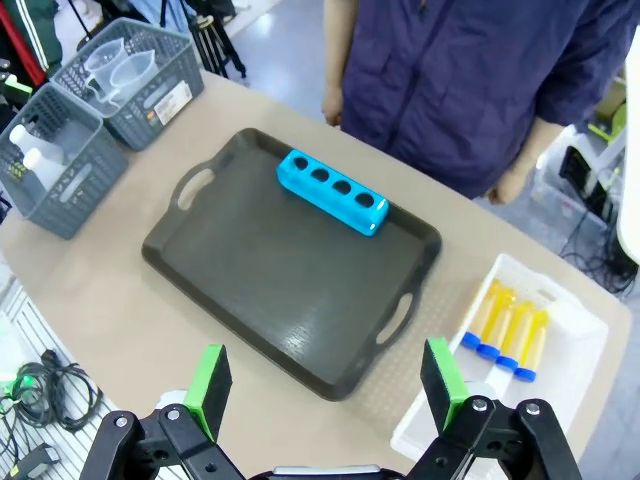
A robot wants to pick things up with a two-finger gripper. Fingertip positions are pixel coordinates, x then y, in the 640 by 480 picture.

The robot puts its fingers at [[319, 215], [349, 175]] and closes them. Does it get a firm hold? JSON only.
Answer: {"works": true}

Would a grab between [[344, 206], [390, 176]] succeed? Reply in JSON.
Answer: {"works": false, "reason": "finger_hits_object"}

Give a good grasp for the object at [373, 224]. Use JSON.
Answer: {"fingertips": [[309, 209], [356, 178]]}

